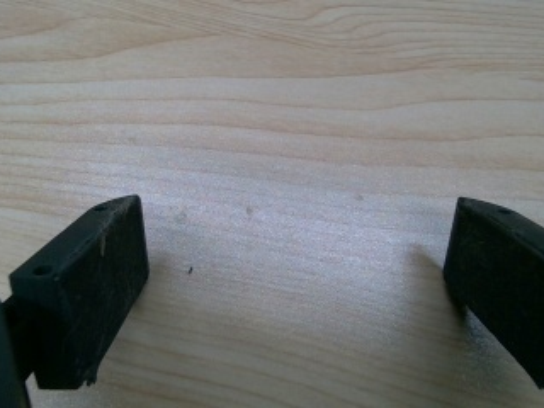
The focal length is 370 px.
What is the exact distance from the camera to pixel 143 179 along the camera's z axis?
113 mm

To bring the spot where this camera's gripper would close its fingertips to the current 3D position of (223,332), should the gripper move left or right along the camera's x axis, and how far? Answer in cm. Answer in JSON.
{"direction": "left", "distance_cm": 1.9}

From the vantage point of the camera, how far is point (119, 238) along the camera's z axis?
0.072 meters

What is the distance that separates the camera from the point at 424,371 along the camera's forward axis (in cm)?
9.0

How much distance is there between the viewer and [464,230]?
3.25 inches

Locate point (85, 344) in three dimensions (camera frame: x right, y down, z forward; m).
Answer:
(-0.030, 0.023, 0.060)

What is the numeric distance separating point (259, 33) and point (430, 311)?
0.116m

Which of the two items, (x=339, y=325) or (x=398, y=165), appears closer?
(x=339, y=325)

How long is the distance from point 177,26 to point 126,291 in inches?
4.42

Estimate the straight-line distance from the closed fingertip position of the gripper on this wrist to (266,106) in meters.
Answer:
0.044

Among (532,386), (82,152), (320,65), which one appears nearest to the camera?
(532,386)

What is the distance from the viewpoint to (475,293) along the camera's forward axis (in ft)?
0.263

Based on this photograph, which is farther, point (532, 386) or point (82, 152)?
point (82, 152)

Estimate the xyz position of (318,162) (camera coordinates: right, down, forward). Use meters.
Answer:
(0.015, -0.013, 0.117)

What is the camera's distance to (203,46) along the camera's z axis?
0.140 meters

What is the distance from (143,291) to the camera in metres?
0.098

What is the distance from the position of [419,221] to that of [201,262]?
0.064 meters

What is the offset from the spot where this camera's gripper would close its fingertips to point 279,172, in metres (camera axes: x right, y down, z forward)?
(-0.005, -0.016, 0.003)

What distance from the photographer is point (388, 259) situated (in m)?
0.103

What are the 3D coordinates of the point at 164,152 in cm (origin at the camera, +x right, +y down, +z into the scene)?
(-3.5, -1.7, 11.8)

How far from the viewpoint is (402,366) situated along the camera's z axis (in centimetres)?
9.1

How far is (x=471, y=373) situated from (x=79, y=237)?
0.307 feet

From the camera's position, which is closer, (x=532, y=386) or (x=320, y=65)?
(x=532, y=386)

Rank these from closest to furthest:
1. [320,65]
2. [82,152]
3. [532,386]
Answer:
[532,386]
[82,152]
[320,65]

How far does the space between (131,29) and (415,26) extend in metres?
0.113

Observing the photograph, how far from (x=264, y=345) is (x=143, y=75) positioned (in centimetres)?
10.2

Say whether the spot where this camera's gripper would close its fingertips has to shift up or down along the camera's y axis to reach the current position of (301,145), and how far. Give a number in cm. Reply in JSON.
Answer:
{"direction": "up", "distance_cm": 2.6}
